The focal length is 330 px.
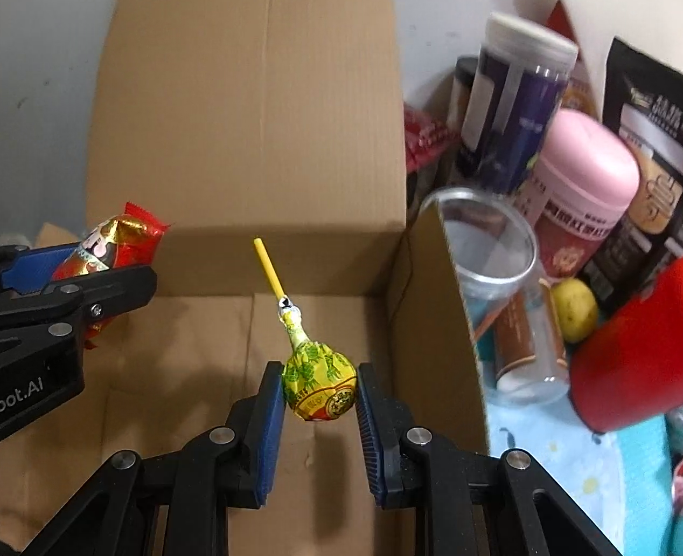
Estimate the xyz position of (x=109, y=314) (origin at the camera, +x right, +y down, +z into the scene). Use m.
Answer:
(-0.081, 0.012, 0.096)

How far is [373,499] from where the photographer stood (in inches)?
7.42

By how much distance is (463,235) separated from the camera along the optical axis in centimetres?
21.7

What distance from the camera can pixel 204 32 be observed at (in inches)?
6.70

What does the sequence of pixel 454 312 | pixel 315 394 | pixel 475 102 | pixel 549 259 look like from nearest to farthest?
pixel 315 394 → pixel 454 312 → pixel 475 102 → pixel 549 259

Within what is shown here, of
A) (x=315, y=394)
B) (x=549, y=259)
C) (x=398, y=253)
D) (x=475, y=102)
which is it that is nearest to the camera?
(x=315, y=394)

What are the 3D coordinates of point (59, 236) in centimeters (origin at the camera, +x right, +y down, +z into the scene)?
(-19.8, -3.1, 17.0)

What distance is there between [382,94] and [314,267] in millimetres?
129

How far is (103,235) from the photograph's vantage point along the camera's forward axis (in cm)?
10.8

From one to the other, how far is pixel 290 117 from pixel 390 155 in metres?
0.07

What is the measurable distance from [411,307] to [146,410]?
211 mm

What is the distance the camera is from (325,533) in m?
0.17

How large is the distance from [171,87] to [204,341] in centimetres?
19.5

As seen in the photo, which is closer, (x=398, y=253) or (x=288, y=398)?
(x=288, y=398)

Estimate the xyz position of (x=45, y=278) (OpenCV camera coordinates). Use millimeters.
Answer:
(-127, -1, 101)

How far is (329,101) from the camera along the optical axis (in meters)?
0.18

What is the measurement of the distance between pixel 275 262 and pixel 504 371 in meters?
0.18

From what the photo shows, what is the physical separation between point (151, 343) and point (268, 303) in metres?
0.11

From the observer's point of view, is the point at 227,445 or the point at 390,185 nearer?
the point at 227,445

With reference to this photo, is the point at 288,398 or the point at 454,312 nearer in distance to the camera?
the point at 288,398

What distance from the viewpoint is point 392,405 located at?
0.298 feet

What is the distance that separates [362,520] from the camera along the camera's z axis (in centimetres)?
18.0

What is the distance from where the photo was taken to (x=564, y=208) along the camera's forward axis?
21.6 centimetres
